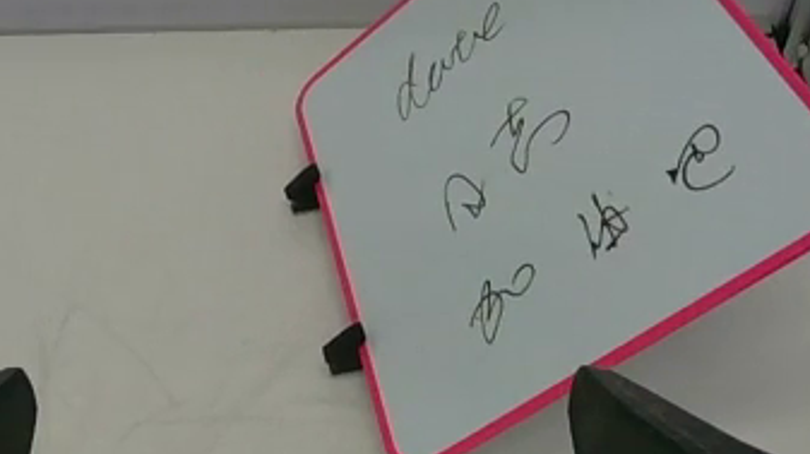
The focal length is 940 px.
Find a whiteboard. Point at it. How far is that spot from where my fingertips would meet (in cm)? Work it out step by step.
Where the fingertips would meet: at (296, 392), depth: about 14.9 cm
Whiteboard: at (568, 150), depth: about 52.1 cm
Ahead = object depth - fingertip depth = 52.1 - 14.9 = 37.2 cm
Right of the fingertips: about 14.8 cm
Down from the fingertips: about -9.1 cm
Straight-line distance = sqrt(ahead^2 + right^2 + down^2) = sqrt(37.2^2 + 14.8^2 + (-9.1)^2) = 41.1 cm
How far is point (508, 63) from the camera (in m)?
0.58
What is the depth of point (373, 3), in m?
0.83
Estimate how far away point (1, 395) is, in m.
0.14
